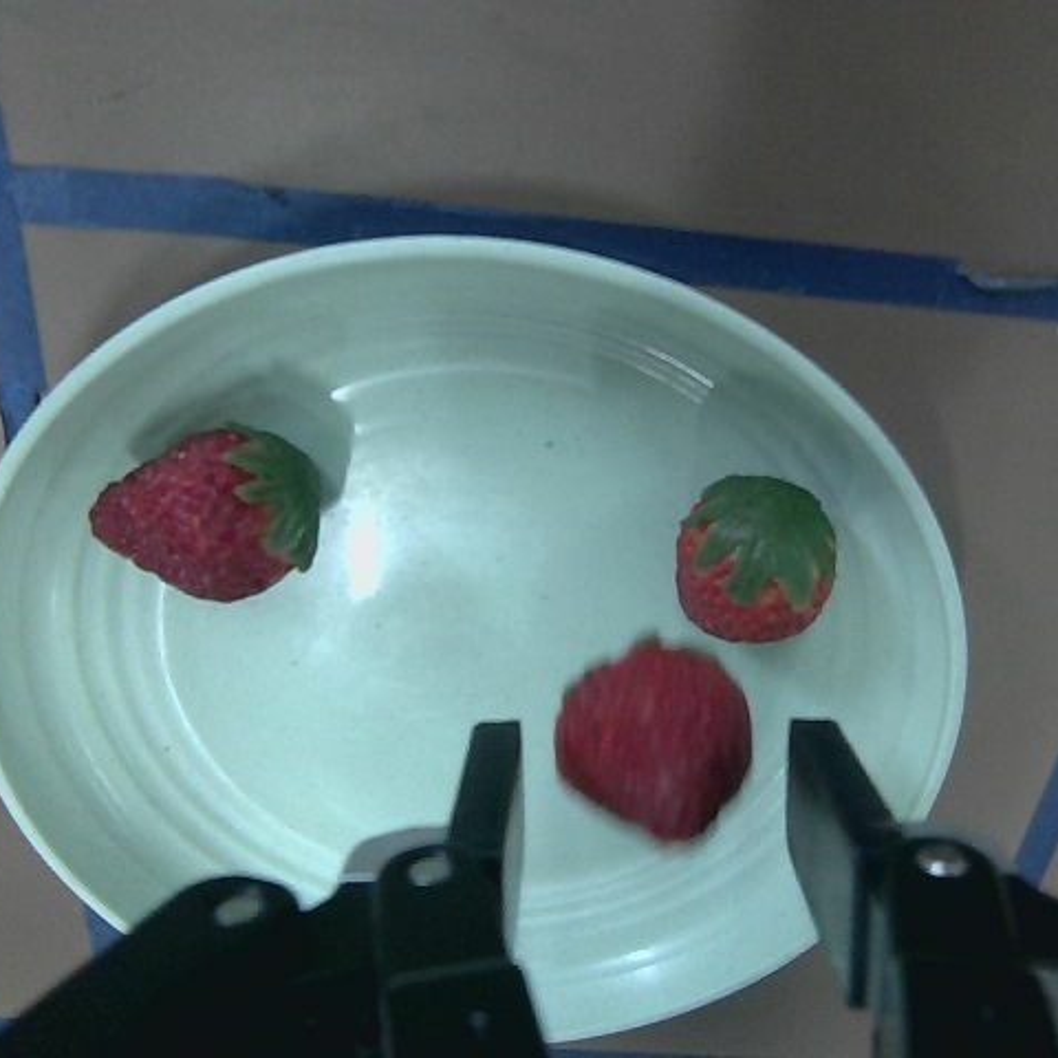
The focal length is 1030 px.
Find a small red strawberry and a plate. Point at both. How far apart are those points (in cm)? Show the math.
Small red strawberry: at (217, 516), depth ≈ 17.5 cm
Plate: at (514, 413), depth ≈ 19.4 cm
Gap across the image ≈ 5.3 cm
Depth gap = 19.4 - 17.5 = 1.9 cm
Total distance = sqrt(gap across the image^2 + depth gap^2) = sqrt(5.3^2 + 1.9^2) = 5.6 cm
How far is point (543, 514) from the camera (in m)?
0.206
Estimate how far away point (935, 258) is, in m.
0.189
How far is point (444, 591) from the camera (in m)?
0.215
